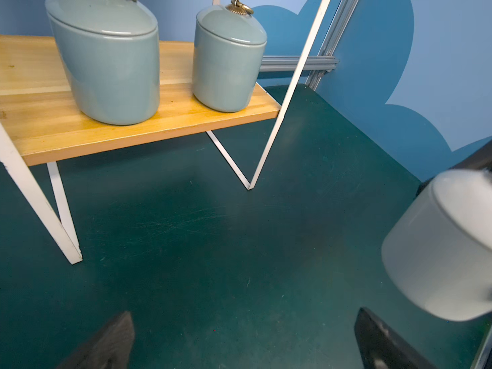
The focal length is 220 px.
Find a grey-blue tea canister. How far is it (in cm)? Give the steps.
Position in the image: (103, 26)
Endpoints: (64, 66), (158, 36)
Apparent size = √((158 − 64)² + (66 − 36)²) = 99 px
True size ≈ 7.3 cm
Distance = focal length × true size / apparent size = 220 × 7.3 / 99 = 16.2 cm
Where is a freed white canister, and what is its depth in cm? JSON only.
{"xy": [478, 237], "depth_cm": 11.7}
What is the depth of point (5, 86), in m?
0.206
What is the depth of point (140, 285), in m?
0.274
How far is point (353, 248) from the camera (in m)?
0.395
